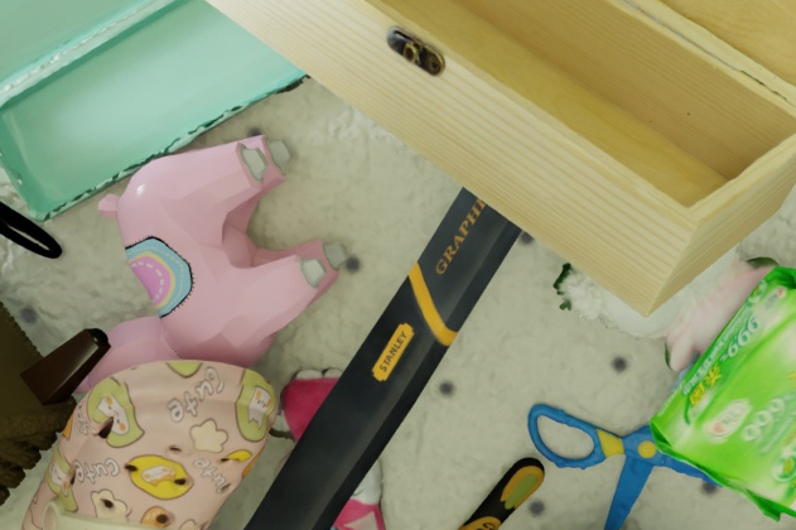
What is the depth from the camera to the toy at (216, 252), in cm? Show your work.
Edge pixels: (279, 141), (77, 392)
Real size across the line of sight ≈ 16.5 cm
Apparent size = sqrt((279 - 77)^2 + (392 - 141)^2) = 322 px
Focal length ≈ 1160 px
Depth = focal length * real size / apparent size = 1160 * 16.5 / 322 = 59.4 cm
